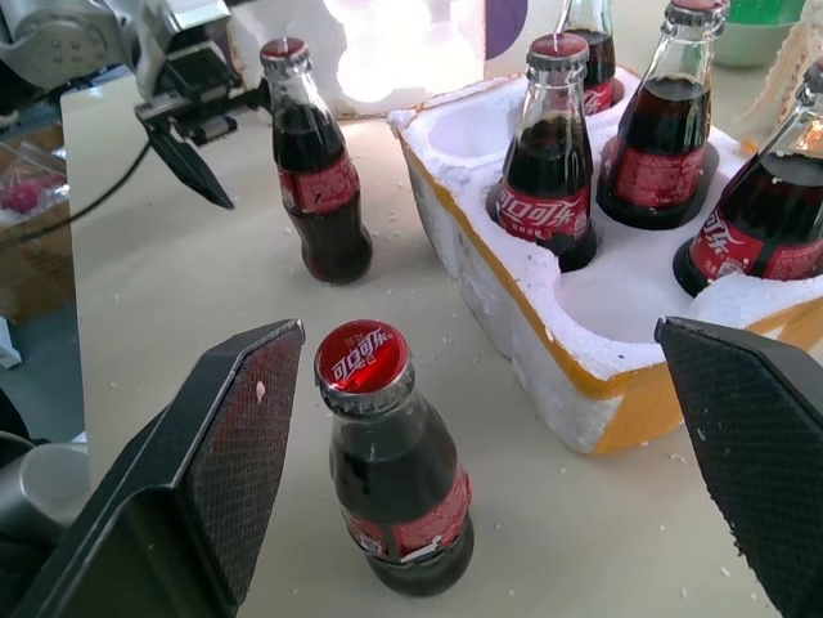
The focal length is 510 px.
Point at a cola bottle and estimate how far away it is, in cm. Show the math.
Position in the image: (401, 479)
Endpoints: (335, 483), (448, 434)
Apparent size = √((448 - 335)² + (483 - 434)²) = 123 px
Real size ≈ 4.4 cm
Depth = focal length · real size / apparent size = 510 · 4.4 / 123 = 18.2 cm
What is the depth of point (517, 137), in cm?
26.2
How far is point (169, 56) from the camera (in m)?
0.315
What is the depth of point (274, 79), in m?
0.295
